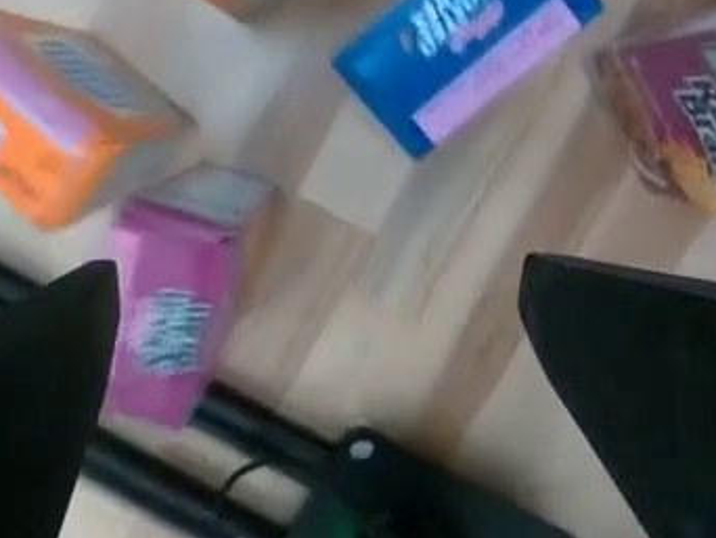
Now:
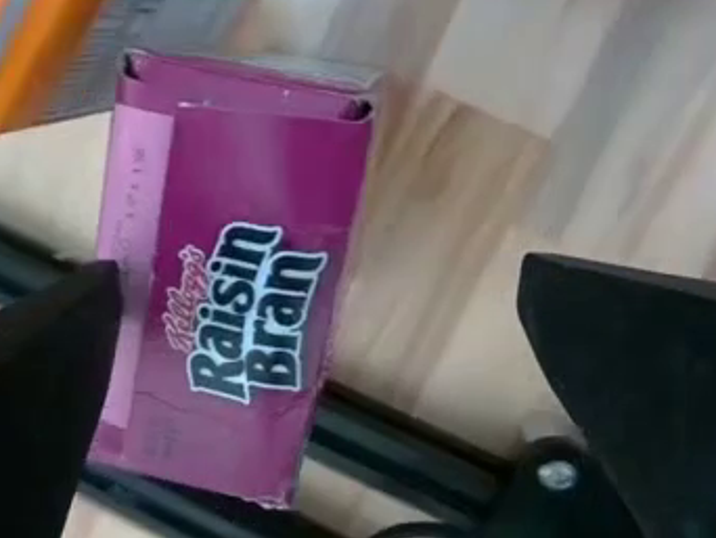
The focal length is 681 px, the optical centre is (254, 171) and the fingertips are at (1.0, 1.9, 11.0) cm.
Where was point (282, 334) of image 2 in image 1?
[188, 342]
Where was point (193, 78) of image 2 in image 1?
[152, 217]
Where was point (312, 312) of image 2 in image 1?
[203, 334]
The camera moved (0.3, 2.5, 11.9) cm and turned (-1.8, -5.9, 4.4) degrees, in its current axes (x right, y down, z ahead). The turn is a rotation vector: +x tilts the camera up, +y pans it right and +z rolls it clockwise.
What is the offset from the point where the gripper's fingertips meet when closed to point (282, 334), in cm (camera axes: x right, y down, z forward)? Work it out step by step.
In image 1: (188, 342)
Lens distortion: small, but the shift is too small to rely on once the turn is undone
Depth ≈ 10.7 cm
Right of the camera = (x − centre x) × depth ÷ focal length = (282 − 254) × 10.7 ÷ 681 = 0.4 cm
Down from the camera = (y − centre y) × depth ÷ focal length = (334 − 171) × 10.7 ÷ 681 = 2.6 cm
Offset = (right, down, depth) − fingertips = (0.4, 2.6, 10.7) − (1.0, 1.9, 11.0) = (-0.6, 0.7, -0.3) cm
Would closing now pinch that exact spot? yes
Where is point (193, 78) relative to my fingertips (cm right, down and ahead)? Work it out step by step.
In image 1: (152, 217)
Lens distortion: small
Corrected for the turn = (152, 217) rotated by (1.8, 5.9, -4.4) degrees = (226, 200)
Disparity in y = 200 − 78 = 122 px
Pixels from centre = 200 − 171 = 29 px
Depth = (focal length × move down − pixels from centre × move ahead) ÷ disparity = (681 × 2.5 − 29 × 11.9) ÷ 122 = (1702.5 − 345.1) ÷ 122 = 1357.4 ÷ 122 = 11.1 cm
Right of the camera = (x − centre x) × depth ÷ focal length = (193 − 254) × 11.1 ÷ 681 = -1.0 cm
Down from the camera = (y − centre y) × depth ÷ focal length = (78 − 171) × 11.1 ÷ 681 = -1.5 cm
Offset = (right, down, depth) − fingertips = (-1.0, -1.5, 11.1) − (1.0, 1.9, 11.0) = (-2.0, -3.4, 0.1) cm
Would closing now pinch that exact spot? no
